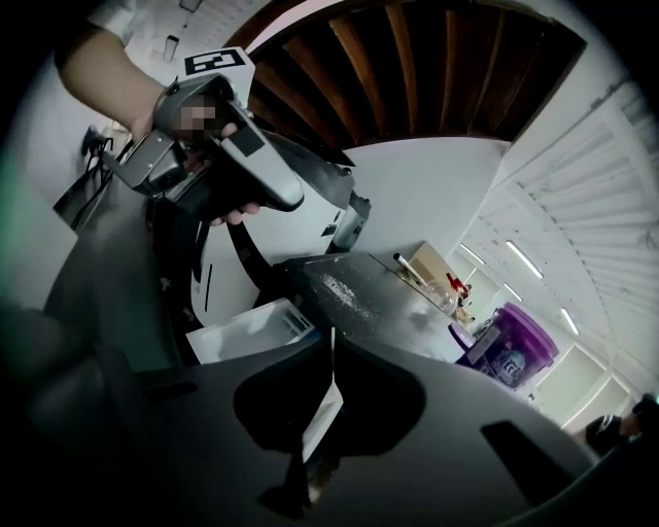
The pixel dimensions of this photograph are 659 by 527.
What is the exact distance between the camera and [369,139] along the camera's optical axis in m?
1.360

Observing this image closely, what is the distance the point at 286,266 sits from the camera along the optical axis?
0.765 feet

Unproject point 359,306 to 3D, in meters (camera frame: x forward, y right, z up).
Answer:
(0.249, 0.043, -0.074)

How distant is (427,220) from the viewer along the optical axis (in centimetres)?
133.7

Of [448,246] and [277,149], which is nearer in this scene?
[277,149]

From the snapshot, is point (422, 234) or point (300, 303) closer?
point (300, 303)

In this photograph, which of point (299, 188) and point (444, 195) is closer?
point (299, 188)

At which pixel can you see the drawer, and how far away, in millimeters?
(253, 329), 200 millimeters

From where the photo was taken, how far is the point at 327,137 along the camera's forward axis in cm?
135.4

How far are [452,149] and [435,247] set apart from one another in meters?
0.988

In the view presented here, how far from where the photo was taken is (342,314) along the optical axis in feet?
0.673

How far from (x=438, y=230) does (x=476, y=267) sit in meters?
6.148

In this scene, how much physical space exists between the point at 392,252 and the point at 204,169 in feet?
5.218

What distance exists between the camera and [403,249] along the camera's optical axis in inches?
58.17

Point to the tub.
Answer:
[512,349]

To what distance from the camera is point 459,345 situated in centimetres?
33.8

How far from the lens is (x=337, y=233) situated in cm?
112.9

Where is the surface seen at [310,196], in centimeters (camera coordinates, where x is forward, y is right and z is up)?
(41.2, -6.4, 18.1)

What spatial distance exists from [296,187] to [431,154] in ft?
5.700
